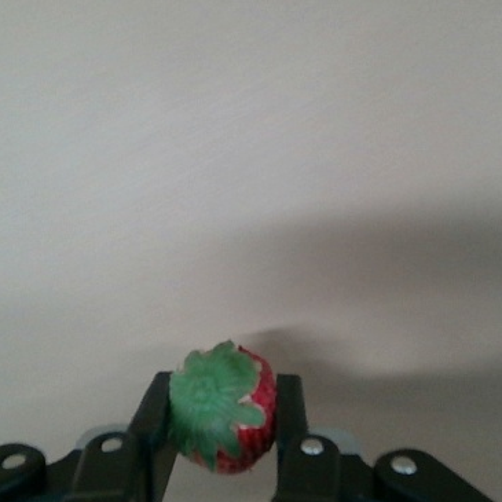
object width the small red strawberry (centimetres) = 2.8
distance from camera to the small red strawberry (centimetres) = 13.5
